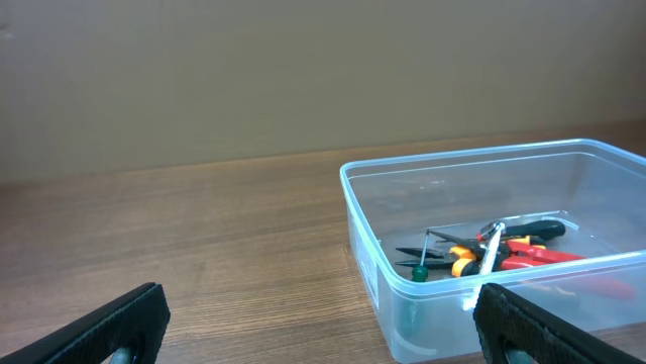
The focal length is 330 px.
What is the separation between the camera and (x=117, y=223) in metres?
0.442

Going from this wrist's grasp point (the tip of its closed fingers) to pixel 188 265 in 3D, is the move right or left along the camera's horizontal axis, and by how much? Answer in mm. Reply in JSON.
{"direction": "left", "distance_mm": 151}

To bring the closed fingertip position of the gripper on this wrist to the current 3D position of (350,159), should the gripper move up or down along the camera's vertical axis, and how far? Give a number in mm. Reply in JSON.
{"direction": "up", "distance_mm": 77}

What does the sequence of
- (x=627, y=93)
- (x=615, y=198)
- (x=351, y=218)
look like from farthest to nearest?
1. (x=627, y=93)
2. (x=615, y=198)
3. (x=351, y=218)

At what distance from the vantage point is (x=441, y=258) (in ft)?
1.109

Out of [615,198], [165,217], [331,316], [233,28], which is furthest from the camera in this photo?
[233,28]

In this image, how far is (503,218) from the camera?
0.408 metres

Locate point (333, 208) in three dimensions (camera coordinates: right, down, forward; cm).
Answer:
(1.3, 3.5, 45.5)

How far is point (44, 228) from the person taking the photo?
0.443 metres

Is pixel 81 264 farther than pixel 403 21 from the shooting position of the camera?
No

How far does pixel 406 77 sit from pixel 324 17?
178mm

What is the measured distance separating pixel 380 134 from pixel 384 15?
0.680 feet

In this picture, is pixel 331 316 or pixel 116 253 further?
pixel 116 253

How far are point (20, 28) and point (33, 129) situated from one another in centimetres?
15.6

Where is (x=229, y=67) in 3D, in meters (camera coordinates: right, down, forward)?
(-0.156, -0.191, 0.539)

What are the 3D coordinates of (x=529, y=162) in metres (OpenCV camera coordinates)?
(0.241, -0.024, 0.381)

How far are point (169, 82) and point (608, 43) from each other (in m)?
0.807

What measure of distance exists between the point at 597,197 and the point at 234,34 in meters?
0.541

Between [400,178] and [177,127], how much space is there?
1.348 feet

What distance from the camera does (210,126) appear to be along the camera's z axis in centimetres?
57.9

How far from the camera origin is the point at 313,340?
0.911 ft

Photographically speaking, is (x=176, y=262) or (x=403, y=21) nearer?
(x=176, y=262)

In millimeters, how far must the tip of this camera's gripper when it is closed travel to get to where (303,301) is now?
234

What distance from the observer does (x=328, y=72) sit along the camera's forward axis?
1.860 feet

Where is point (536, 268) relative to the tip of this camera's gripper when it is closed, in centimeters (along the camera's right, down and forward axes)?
(13.6, 2.1, 11.2)

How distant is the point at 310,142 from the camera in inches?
24.42

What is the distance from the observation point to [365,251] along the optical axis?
0.931 ft
